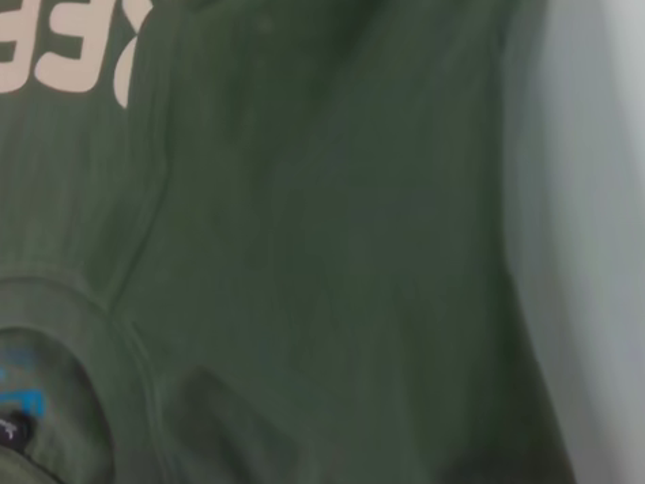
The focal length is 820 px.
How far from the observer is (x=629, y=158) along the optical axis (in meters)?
0.21

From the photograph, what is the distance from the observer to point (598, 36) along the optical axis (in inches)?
8.51

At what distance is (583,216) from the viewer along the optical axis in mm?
212

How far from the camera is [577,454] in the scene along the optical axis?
0.21 m

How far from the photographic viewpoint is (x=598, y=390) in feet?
0.67

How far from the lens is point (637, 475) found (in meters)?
0.20

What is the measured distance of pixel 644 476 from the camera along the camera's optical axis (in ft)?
0.65

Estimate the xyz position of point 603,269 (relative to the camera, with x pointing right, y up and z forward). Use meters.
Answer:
(0.072, -0.007, 0.208)

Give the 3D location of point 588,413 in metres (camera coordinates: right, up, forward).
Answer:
(0.067, -0.043, 0.205)

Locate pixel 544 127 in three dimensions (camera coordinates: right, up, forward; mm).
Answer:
(60, 31, 220)

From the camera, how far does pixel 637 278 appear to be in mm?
203

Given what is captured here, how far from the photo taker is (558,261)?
21.4 cm
